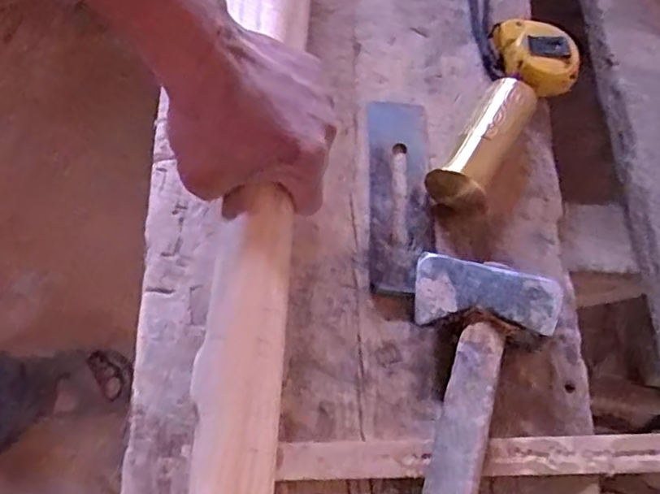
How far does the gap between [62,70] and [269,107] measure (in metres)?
1.194

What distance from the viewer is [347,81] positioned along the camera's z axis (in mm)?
510

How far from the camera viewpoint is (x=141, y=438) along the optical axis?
0.395m

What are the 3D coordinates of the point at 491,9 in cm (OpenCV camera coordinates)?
(14.2, -20.9, 56.1)

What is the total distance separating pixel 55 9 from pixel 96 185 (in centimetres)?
39.6

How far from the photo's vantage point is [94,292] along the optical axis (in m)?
1.188

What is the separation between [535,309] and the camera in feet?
1.313

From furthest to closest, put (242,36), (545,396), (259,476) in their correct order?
(545,396) > (242,36) > (259,476)

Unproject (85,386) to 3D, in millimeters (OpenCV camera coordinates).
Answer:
(-401, 229, 1046)

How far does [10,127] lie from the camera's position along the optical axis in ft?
4.419

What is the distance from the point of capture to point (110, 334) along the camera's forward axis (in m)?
1.129

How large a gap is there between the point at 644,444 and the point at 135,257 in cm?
101.1

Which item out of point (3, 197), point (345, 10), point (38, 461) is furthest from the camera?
point (3, 197)

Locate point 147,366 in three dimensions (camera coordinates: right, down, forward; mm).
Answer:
(-119, 78, 415)

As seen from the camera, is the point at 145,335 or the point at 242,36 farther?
the point at 145,335

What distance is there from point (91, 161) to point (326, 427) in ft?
3.595

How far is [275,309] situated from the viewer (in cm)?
36.0

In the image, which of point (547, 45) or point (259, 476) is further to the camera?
point (547, 45)

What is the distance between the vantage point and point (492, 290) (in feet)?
1.344

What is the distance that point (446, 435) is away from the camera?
37.7cm

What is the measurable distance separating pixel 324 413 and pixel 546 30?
0.338 m

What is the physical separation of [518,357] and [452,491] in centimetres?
10.4

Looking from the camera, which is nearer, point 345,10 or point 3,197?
point 345,10
